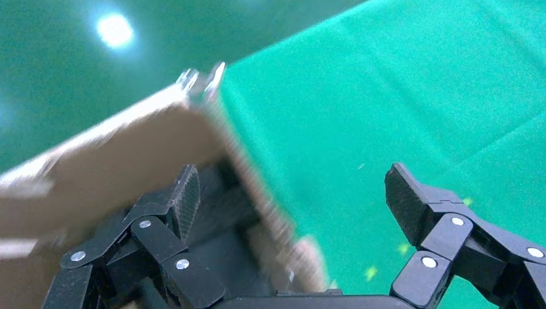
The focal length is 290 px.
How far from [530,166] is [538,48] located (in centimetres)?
20.1

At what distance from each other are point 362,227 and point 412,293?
32.8cm

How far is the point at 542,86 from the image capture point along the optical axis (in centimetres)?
45.4

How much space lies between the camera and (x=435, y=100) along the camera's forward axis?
435 mm

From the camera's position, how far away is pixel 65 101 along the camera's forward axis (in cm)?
41.1

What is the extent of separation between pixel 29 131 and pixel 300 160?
1.220ft

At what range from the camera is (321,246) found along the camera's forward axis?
1.242 ft

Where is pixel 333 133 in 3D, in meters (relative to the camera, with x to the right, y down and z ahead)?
(0.085, -0.029, 0.413)

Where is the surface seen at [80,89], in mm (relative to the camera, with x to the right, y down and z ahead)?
(-275, -93, 417)

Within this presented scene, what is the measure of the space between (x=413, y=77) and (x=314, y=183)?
0.735 ft

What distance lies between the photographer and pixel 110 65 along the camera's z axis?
42.9 cm

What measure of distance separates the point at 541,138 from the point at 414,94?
0.659ft

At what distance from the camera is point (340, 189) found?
0.396 metres

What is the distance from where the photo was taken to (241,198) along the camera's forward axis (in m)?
0.366

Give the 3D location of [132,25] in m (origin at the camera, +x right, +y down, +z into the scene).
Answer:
(-0.213, -0.195, 0.446)

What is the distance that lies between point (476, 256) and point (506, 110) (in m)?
0.454

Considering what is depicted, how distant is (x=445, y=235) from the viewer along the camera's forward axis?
98 mm

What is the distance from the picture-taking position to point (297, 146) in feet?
1.335
